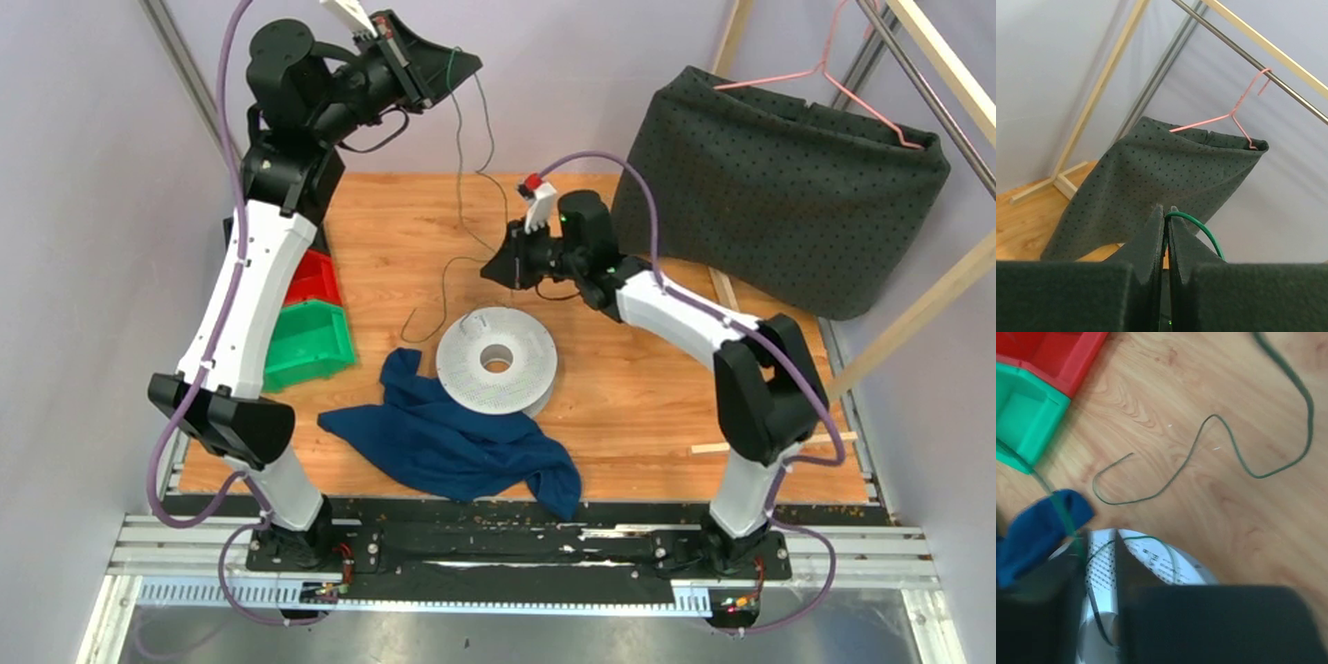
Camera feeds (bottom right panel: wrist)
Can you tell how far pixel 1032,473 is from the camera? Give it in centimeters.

40.6 centimeters.

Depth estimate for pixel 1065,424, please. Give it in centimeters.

41.6 centimeters.

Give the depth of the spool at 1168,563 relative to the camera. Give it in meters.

0.246 meters.

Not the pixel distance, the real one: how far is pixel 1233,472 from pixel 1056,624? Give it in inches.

11.0 inches.

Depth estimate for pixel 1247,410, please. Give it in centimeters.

33.2 centimeters.

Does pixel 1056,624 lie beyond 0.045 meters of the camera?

Yes.

